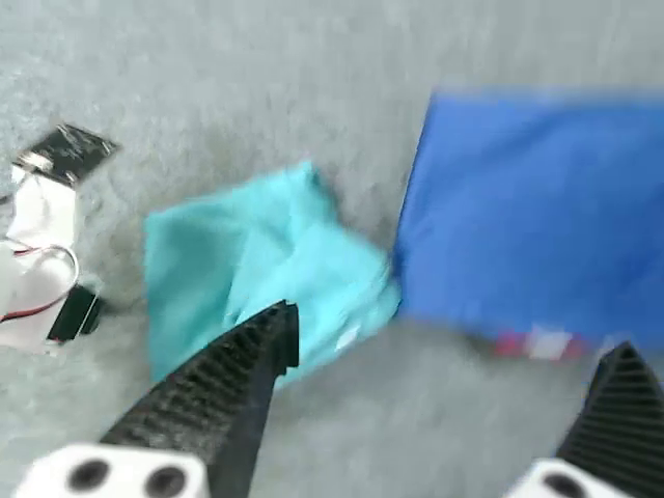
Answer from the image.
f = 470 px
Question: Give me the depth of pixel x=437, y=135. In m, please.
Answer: Pixel x=437, y=135 has a depth from the camera of 0.291 m.

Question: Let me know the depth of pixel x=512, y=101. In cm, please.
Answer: Along the camera's viewing axis, pixel x=512, y=101 is 28.1 cm out.

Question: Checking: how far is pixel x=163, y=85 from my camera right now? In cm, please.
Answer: Relative to the camera, pixel x=163, y=85 sits at a depth of 35.3 cm.

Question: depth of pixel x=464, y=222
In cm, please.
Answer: In this image, the depth of pixel x=464, y=222 is roughly 27.9 cm.

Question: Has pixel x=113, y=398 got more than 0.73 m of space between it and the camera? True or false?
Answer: false

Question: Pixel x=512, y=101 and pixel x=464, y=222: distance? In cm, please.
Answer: Measured in 3D, the distance from pixel x=512, y=101 to pixel x=464, y=222 is 7.8 cm.

